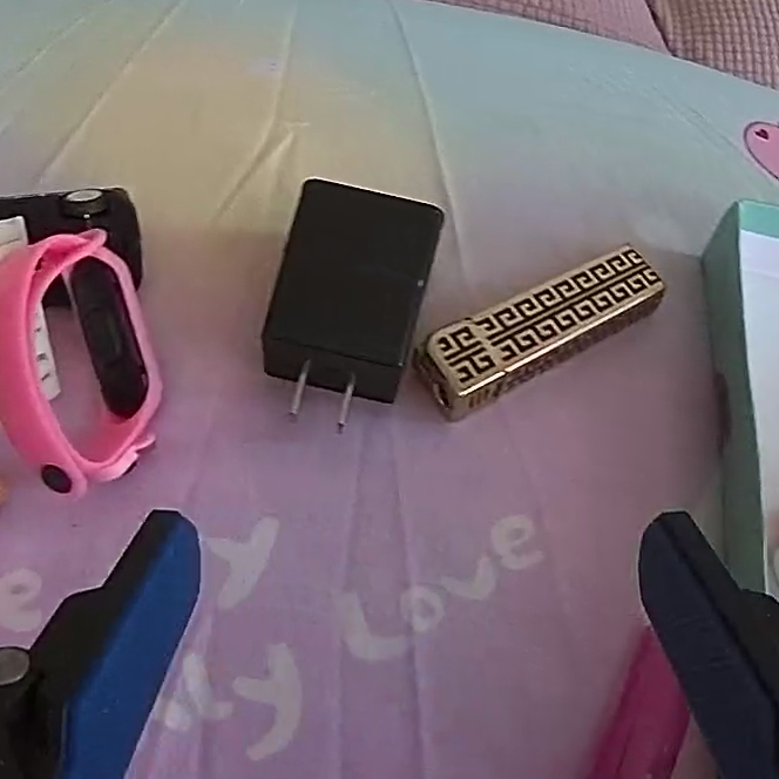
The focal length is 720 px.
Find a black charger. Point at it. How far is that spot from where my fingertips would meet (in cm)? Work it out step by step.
Where the fingertips would meet: pixel (413, 523), depth ≈ 13.1 cm
Black charger: pixel (351, 297), depth ≈ 18.6 cm
Forward = object depth - fingertip depth = 18.6 - 13.1 = 5.5 cm
Right of the fingertips ≈ -1.6 cm
Down from the fingertips ≈ -4.5 cm
Distance = √(forward² + right² + down²) = √(5.5² + (-1.6)² + (-4.5)²) = 7.3 cm
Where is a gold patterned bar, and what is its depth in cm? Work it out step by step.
Pixel: (542, 332)
Edge pixels: (524, 293), (559, 356)
Size in the image = √((559 - 524)² + (356 - 293)²) = 72 px
True size ≈ 2.1 cm
Depth = focal length × true size / size in the image = 720 × 2.1 / 72 = 21.0 cm
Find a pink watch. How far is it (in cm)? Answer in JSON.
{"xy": [79, 350], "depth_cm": 19.0}
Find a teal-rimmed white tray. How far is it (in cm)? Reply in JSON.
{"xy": [726, 373], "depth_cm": 20.3}
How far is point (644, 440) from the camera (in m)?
0.202
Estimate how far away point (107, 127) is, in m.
0.235
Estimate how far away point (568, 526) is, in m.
0.185
